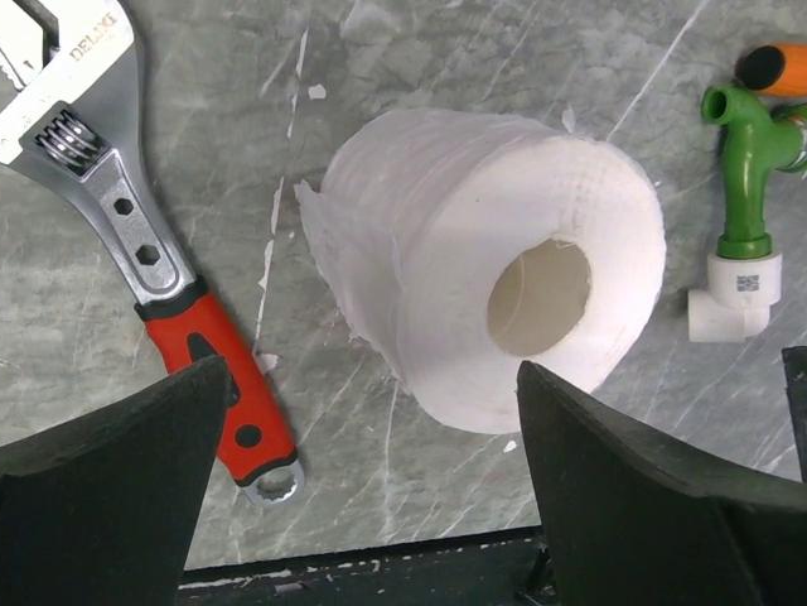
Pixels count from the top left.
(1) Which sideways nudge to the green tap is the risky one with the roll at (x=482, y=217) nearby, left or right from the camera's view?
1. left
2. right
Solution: 1
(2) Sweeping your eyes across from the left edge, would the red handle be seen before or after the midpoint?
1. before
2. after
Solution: 1
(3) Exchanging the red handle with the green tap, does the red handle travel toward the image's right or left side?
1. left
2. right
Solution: 2
